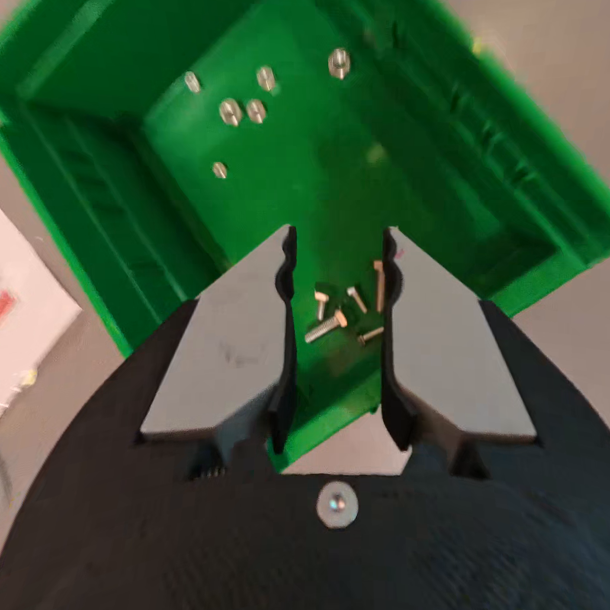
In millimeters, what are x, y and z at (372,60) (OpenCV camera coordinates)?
(45, -162, 208)

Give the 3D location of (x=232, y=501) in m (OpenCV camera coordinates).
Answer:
(-0.010, 0.027, 0.056)

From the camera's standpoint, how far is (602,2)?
171 millimetres

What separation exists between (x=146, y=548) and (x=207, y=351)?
38 mm

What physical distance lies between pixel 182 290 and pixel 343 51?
0.20m

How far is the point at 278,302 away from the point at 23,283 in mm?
368

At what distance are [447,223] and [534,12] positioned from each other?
0.14 metres

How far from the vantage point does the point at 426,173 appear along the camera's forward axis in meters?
0.22

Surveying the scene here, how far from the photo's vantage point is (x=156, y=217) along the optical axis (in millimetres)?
261

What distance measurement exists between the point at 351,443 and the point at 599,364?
0.17 metres

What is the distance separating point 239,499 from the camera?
2.18 inches

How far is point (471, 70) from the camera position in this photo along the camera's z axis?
125 millimetres

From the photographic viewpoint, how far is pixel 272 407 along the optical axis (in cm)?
7.4

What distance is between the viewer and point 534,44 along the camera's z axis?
0.613 feet

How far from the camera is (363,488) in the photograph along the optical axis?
0.180 feet

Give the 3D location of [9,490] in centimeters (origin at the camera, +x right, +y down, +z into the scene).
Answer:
(-28.1, 17.3, 39.7)

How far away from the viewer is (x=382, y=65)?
0.654ft

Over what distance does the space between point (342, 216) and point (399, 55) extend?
0.10 meters
